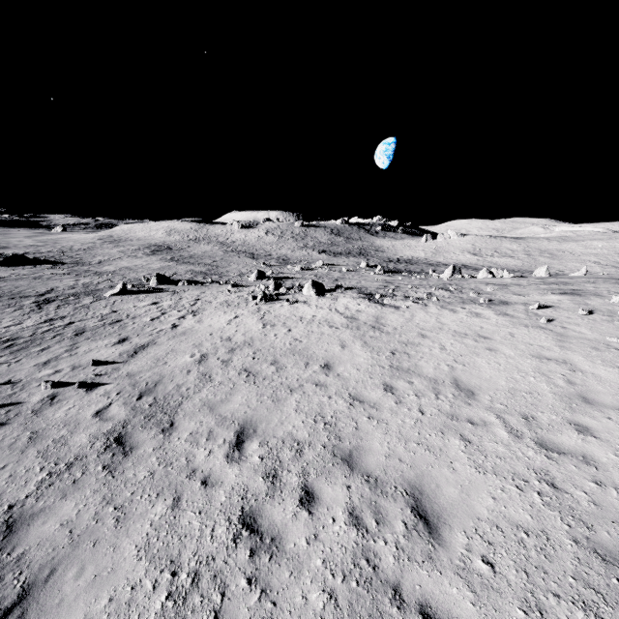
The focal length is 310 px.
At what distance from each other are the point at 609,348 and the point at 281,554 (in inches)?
426

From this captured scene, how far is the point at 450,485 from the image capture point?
5.50 metres

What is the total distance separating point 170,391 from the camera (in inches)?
372

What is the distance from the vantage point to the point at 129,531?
5.04 meters

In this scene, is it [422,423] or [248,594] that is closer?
[248,594]

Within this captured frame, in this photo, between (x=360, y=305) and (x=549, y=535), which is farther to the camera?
(x=360, y=305)

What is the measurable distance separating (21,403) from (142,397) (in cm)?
353

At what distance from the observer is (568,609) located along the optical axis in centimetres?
370

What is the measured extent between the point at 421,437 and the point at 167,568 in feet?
16.7

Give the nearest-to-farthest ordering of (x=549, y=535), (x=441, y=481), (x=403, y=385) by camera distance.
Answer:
1. (x=549, y=535)
2. (x=441, y=481)
3. (x=403, y=385)

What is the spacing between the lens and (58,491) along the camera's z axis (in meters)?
5.88

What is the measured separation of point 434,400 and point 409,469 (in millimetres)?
2523

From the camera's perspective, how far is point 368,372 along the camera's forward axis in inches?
381

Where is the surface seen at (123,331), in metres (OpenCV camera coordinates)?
(-9.74, 1.14, 16.19)

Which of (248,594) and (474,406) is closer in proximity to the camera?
(248,594)

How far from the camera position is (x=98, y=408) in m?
8.64

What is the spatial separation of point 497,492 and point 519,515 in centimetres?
45

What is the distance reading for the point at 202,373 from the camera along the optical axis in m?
10.5

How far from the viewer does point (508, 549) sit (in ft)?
14.4

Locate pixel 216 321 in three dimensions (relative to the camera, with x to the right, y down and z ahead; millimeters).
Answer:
(-5117, 663, 16969)

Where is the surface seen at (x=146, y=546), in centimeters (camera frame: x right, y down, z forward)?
(-252, 367, 478)

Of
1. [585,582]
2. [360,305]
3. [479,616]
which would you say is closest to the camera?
[479,616]

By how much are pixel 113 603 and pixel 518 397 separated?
28.8 ft
